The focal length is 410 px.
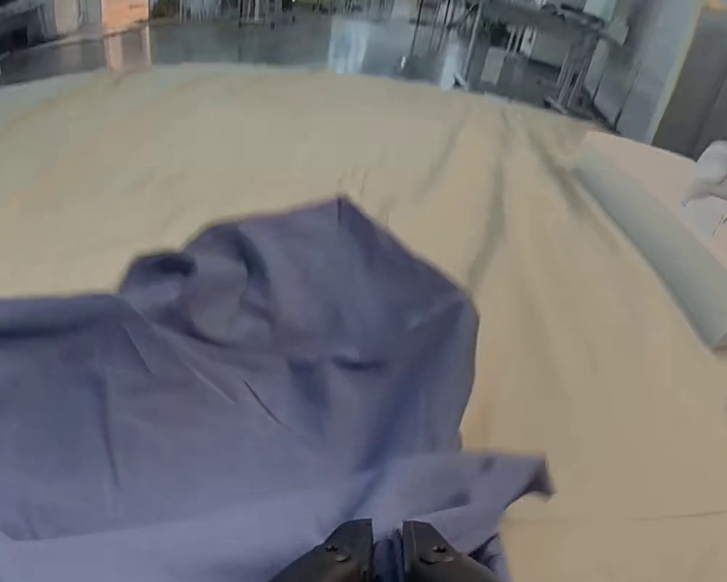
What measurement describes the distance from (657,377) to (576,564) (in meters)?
0.149

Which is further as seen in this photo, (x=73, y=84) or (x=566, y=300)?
(x=73, y=84)

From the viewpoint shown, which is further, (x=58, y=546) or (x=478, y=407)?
(x=478, y=407)

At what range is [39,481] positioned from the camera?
0.126 m

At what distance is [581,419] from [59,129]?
0.576 m

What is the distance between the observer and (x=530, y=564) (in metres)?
0.132

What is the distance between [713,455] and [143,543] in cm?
30.1

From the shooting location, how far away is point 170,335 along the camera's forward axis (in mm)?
183

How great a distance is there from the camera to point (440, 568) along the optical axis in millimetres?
71

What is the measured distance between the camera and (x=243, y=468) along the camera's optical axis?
0.148 meters

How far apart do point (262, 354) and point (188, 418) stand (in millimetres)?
46

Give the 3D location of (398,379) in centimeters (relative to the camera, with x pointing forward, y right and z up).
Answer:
(18.6, 1.6, -4.0)

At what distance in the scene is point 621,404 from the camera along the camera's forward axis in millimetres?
201

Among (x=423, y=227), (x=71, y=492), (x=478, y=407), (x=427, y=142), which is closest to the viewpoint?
(x=71, y=492)

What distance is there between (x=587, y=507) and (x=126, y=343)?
9.05 inches

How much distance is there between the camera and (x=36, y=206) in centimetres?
26.7

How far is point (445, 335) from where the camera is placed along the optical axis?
0.195 meters

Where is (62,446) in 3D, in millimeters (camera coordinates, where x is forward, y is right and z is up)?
(140, -131, -61)

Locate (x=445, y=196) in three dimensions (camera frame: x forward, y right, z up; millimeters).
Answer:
(338, 67, 80)

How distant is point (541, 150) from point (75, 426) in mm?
546

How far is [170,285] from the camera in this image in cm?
20.1

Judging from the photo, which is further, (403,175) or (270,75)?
(270,75)

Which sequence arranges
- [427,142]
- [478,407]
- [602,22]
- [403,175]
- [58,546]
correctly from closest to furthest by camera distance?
[58,546]
[478,407]
[403,175]
[427,142]
[602,22]
